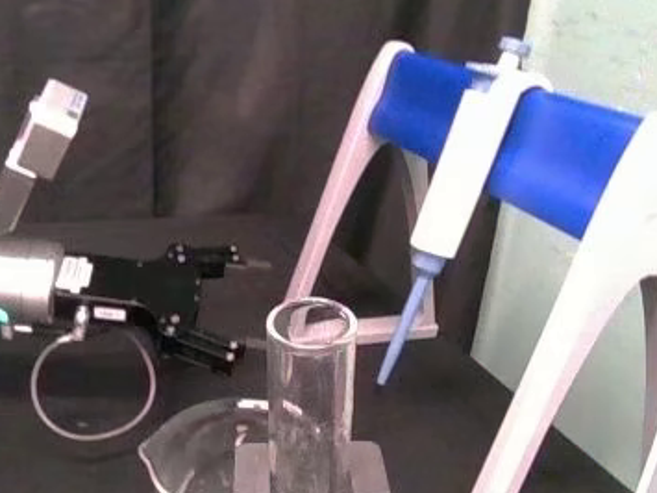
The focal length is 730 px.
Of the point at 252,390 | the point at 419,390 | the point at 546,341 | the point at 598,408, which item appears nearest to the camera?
the point at 546,341

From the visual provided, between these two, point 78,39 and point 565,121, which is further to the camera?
point 78,39

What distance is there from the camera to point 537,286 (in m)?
1.053

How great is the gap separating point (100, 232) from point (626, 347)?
0.648 meters

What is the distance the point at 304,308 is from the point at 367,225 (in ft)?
3.184

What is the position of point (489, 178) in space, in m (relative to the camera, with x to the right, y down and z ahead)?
(0.100, -0.043, 0.472)

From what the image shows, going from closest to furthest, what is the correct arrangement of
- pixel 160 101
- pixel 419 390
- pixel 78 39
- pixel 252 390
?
pixel 252 390 → pixel 419 390 → pixel 78 39 → pixel 160 101

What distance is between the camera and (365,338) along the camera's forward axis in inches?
27.60

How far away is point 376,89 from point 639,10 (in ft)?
1.401

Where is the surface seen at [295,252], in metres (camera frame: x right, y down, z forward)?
(-0.042, 0.008, 0.884)

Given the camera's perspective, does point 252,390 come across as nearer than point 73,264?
No

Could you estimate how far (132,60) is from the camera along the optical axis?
845 mm

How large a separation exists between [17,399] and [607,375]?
2.329ft

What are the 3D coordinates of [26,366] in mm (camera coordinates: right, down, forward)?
(-250, 99, 581)

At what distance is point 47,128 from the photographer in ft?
1.245

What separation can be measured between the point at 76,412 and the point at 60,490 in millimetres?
83

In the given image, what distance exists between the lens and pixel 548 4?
0.975m

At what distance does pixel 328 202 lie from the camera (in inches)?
24.60

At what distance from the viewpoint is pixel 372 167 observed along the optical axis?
1067mm

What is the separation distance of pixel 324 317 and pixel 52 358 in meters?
0.520

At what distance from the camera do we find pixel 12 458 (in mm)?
479

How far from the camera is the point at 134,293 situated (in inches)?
19.04

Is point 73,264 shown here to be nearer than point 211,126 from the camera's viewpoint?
Yes
